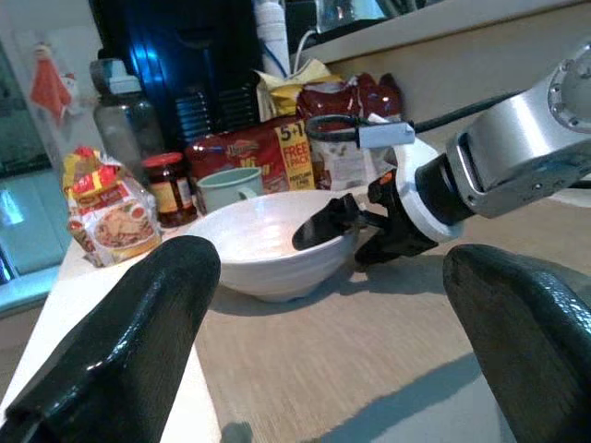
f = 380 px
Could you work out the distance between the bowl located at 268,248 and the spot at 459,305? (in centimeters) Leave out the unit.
29.2
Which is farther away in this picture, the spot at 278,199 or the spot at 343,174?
spot at 343,174
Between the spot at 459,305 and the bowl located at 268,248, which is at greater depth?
bowl located at 268,248
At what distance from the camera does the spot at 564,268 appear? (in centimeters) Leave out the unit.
29.6
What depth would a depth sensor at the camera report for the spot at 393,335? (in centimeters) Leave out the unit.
25.8
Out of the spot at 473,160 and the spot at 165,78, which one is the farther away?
spot at 165,78
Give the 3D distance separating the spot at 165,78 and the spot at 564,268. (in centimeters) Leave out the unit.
64.4
